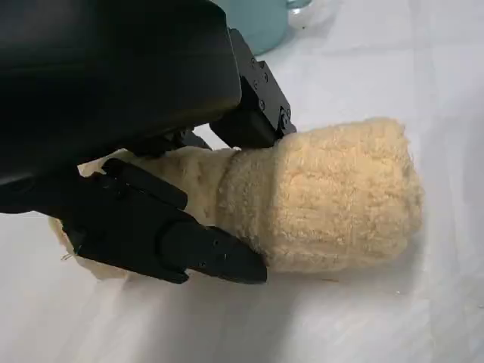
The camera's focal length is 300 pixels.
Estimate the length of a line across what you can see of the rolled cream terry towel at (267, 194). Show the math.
True size ~ 5.3 cm
Edges: (262, 149), (278, 271)
Size in pixels = sqrt((278 - 262)**2 + (271 - 149)**2) = 123 px
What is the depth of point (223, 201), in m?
0.126
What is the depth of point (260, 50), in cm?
28.6
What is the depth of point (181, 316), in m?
0.157
